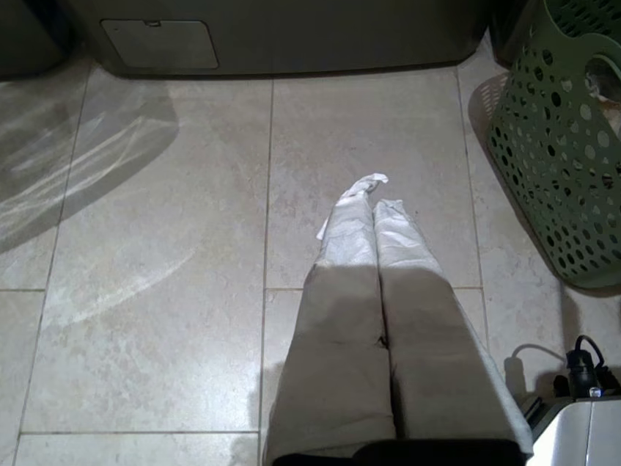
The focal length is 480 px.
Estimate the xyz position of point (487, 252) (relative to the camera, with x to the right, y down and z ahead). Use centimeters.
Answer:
(28.1, 3.0, 74.4)

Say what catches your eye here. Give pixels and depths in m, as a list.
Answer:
- laundry basket [561,185]: 0.598 m

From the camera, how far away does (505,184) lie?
0.781 meters

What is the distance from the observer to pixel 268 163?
0.805 m

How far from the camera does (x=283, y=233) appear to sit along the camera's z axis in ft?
2.501

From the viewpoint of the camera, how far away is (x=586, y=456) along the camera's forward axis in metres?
0.424

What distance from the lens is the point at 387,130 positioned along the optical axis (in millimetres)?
822

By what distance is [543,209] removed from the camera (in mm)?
669

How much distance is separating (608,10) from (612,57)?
288 mm

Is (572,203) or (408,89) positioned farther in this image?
(408,89)

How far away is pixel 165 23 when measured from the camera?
0.725 meters

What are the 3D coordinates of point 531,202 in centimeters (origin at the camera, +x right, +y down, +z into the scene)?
(33.2, -4.5, 70.2)

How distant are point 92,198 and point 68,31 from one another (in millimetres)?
315

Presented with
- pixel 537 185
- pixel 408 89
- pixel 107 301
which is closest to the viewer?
pixel 537 185

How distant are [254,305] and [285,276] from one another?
65 millimetres

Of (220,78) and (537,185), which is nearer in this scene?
(537,185)

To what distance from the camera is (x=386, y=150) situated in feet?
2.653

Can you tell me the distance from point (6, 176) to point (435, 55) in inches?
29.80
